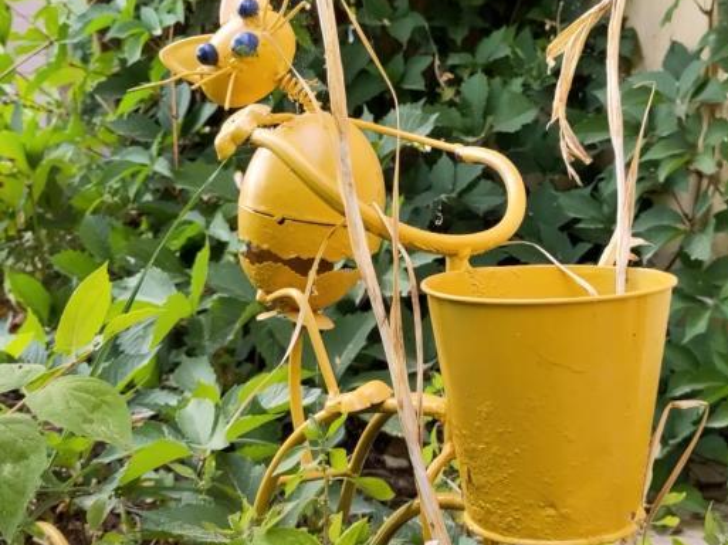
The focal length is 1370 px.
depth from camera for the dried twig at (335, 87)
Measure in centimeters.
67.0 cm

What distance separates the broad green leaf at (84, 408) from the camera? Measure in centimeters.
73.5 cm

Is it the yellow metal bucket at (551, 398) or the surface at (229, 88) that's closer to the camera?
The yellow metal bucket at (551, 398)

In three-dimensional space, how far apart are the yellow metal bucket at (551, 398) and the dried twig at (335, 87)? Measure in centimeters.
18.4 cm

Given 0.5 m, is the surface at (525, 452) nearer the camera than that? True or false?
False

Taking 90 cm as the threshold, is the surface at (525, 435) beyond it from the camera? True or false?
False

